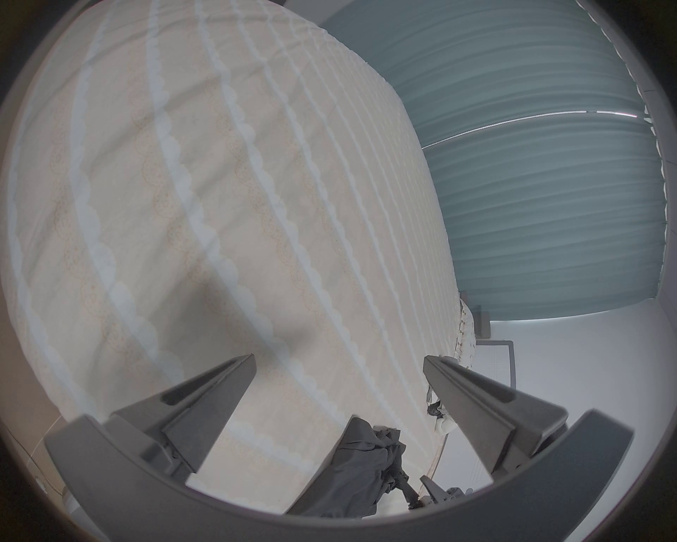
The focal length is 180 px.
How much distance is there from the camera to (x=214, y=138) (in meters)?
0.123

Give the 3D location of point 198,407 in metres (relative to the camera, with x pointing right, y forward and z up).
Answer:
(-0.048, 0.045, -0.047)

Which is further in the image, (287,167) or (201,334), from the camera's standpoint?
(287,167)

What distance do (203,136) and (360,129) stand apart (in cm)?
33.0

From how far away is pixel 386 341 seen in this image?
31.2 centimetres

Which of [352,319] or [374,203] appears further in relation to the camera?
[374,203]

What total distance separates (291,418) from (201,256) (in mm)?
177

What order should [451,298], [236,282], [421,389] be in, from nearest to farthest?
[236,282]
[421,389]
[451,298]

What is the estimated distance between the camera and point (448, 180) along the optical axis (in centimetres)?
119.9

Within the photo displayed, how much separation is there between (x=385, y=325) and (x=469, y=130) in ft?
4.989

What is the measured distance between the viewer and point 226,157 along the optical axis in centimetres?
13.4

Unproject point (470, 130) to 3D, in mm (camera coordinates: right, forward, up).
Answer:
(946, 916, 1006)

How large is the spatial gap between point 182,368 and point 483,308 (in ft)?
6.926

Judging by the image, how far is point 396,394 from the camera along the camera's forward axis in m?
0.335

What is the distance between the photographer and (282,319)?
0.168 meters

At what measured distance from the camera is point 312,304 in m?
0.198

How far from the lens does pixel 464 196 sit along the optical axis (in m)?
1.183

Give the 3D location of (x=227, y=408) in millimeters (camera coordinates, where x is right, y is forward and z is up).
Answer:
(-49, 62, -61)

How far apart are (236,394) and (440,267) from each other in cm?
86.1

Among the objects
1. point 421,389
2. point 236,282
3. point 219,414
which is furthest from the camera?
point 421,389

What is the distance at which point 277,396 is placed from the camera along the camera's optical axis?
0.150m

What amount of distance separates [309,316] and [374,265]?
156mm

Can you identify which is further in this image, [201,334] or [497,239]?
[497,239]
